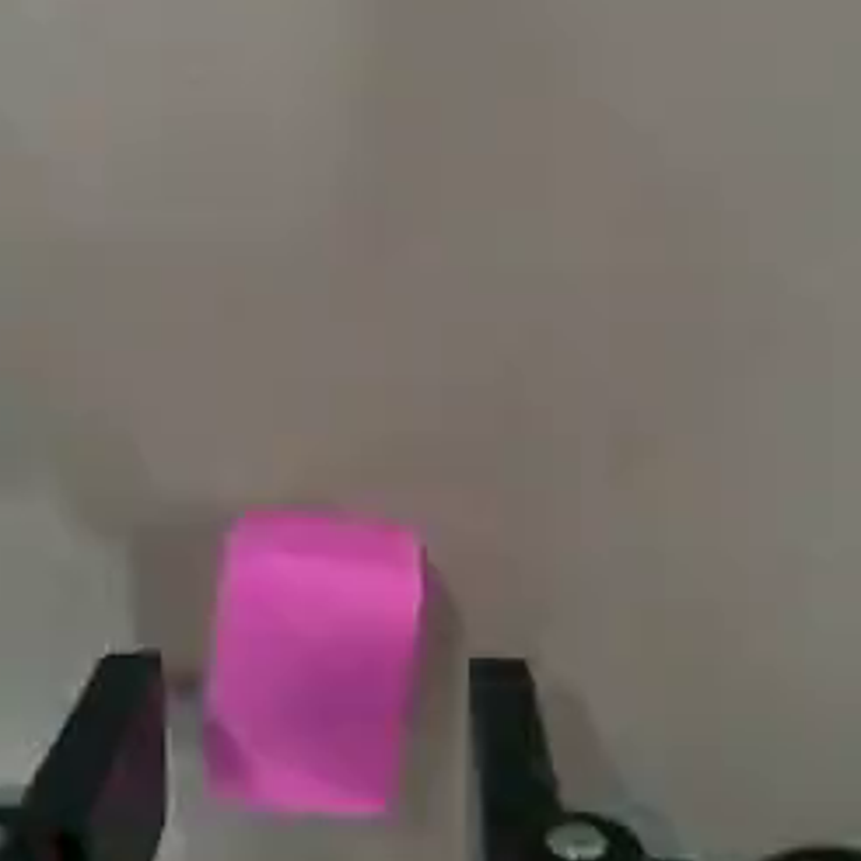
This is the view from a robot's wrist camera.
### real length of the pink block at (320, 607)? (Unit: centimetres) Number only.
3.5

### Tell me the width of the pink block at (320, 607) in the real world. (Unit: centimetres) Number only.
2.4

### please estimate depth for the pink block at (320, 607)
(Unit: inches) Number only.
6.1

